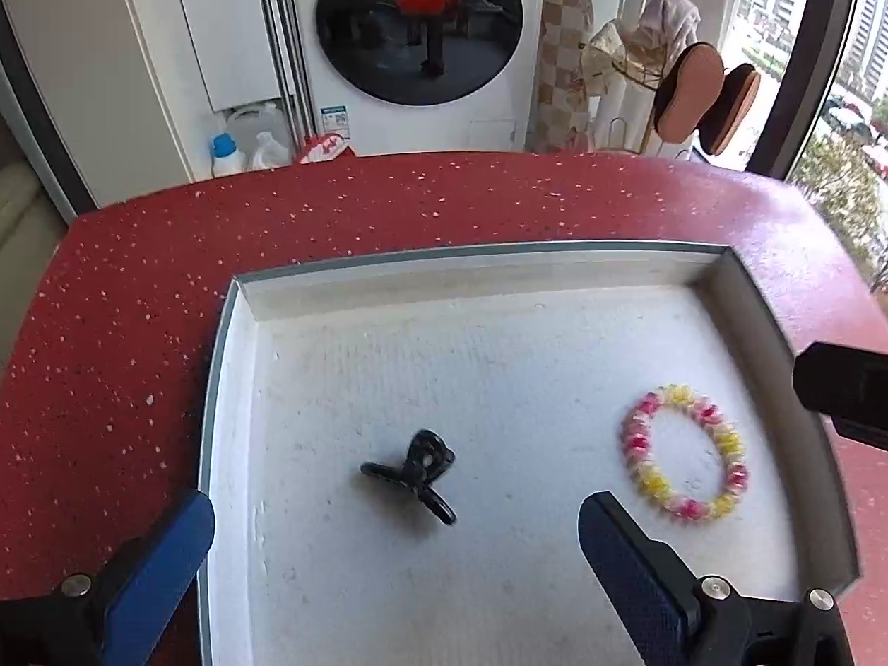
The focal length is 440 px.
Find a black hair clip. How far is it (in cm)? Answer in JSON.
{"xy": [412, 475], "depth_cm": 16.1}
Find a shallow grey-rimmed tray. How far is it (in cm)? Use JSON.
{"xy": [217, 380], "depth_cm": 17.1}
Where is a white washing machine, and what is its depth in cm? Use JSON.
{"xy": [425, 19], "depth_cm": 76.9}
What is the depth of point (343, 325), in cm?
21.9
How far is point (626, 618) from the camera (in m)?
0.07
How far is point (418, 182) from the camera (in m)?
0.29
